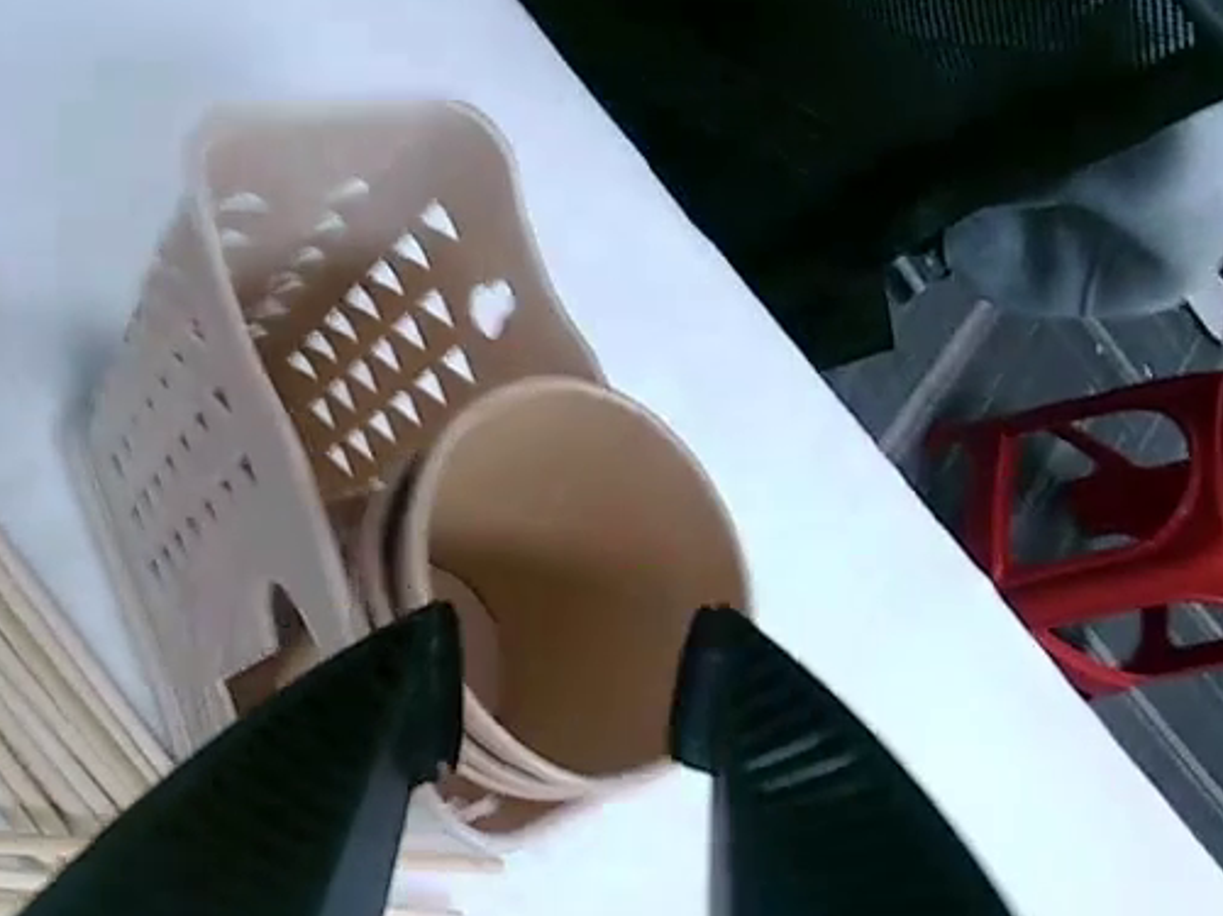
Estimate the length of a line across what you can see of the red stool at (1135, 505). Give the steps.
Real size ≈ 37.4 cm
Edge pixels: (1111, 390), (1170, 673)
Apparent size = √((1170 - 1111)² + (673 - 390)²) = 289 px
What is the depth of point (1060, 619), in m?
1.302
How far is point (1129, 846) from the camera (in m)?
0.495
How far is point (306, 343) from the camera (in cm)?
32.3
